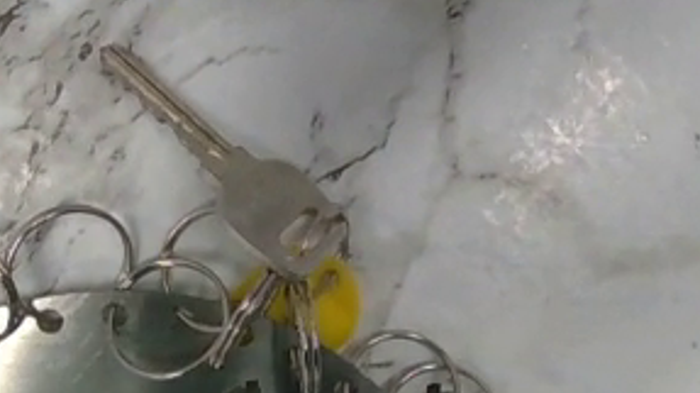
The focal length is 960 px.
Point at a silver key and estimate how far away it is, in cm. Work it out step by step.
Location: (271, 206)
Endpoints: (113, 46), (324, 257)
Span in the image = sqrt((324 - 113)^2 + (257 - 46)^2) = 298 px
Actual span ≈ 5.3 cm
Distance from the camera = focal length * actual span / span in the image = 960 * 5.3 / 298 = 17.1 cm
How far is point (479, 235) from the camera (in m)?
0.19
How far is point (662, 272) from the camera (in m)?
0.20
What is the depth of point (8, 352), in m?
0.17
